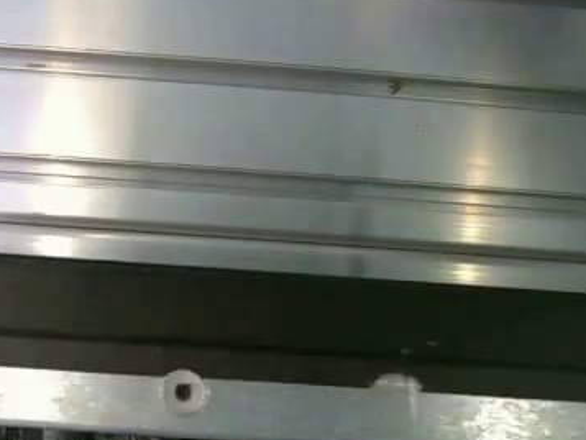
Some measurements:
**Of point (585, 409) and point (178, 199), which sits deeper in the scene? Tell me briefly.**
Point (178, 199) is further.

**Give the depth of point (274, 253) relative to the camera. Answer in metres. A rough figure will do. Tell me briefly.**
Roughly 0.23 metres from the viewpoint.

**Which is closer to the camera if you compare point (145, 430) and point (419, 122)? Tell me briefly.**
The closer one is point (145, 430).

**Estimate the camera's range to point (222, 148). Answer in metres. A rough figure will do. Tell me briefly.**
0.25 metres, roughly.

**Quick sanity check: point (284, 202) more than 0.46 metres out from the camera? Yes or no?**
no

